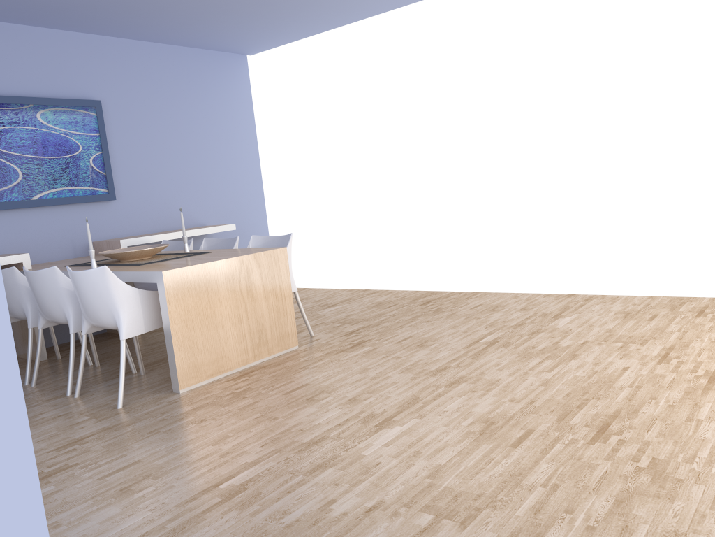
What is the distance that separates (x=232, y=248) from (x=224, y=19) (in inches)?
87.5

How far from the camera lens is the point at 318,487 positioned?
2.27 meters

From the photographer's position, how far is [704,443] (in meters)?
2.29

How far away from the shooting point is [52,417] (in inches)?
134

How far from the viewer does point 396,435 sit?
105 inches

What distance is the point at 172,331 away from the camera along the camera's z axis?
3.55m

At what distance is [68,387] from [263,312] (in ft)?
4.15

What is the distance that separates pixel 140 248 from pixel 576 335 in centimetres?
321

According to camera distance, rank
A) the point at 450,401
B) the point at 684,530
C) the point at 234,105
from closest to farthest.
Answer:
the point at 684,530 → the point at 450,401 → the point at 234,105

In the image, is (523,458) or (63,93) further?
(63,93)

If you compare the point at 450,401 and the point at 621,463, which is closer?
the point at 621,463

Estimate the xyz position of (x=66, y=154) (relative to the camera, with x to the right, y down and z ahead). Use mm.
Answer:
(-2521, -984, 5368)

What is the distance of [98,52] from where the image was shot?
18.6ft

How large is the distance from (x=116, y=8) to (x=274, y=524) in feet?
14.7

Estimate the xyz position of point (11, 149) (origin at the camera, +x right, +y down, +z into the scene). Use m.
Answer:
(-2.80, -0.96, 5.01)

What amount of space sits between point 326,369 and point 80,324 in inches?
61.8

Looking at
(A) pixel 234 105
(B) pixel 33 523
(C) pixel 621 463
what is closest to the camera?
(B) pixel 33 523

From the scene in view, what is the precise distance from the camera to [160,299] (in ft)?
11.7

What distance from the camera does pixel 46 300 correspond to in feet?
12.7

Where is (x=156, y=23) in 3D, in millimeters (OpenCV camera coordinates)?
(-1791, -2176, 5505)

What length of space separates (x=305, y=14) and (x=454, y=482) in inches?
187

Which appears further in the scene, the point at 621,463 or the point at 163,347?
the point at 163,347

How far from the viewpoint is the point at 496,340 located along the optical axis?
4.00m
